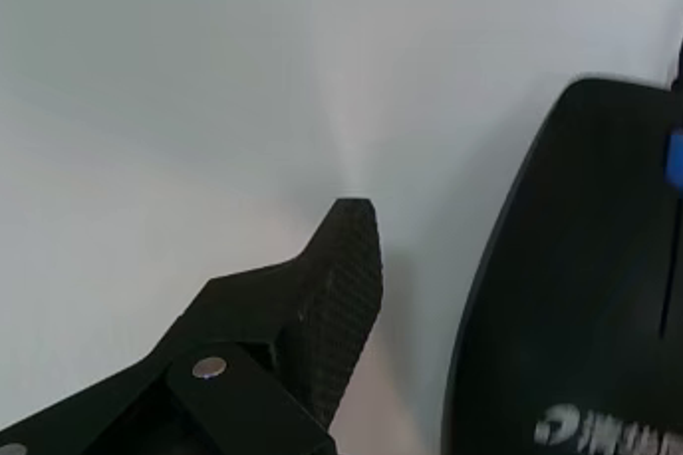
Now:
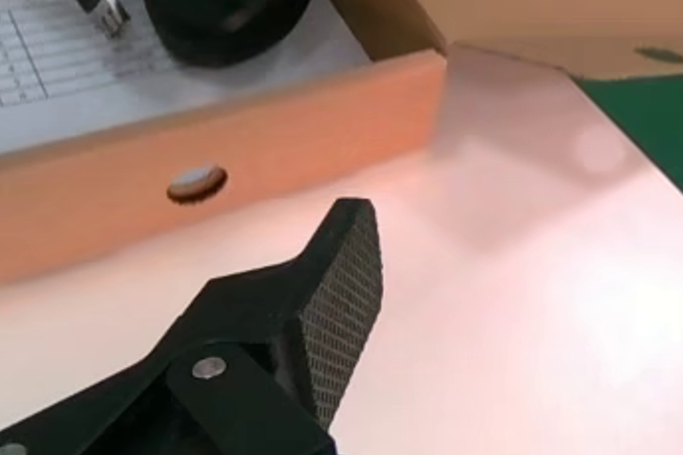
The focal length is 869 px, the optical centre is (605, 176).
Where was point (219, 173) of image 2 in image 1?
out of view
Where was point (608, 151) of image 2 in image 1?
out of view
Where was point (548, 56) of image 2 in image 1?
out of view
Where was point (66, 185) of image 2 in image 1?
out of view
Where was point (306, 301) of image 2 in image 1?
on the gripper
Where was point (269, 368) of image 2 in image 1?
on the gripper
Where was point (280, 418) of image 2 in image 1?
on the gripper
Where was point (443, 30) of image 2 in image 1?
out of view
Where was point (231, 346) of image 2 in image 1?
on the gripper
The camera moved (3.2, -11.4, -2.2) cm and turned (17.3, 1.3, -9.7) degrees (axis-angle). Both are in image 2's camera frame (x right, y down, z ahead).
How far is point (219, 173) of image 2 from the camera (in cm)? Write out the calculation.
In image 1: out of view, so can't triangulate
Depth ≈ 27.2 cm
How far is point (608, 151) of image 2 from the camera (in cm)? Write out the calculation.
In image 1: out of view, so can't triangulate
Depth ≈ 36.8 cm
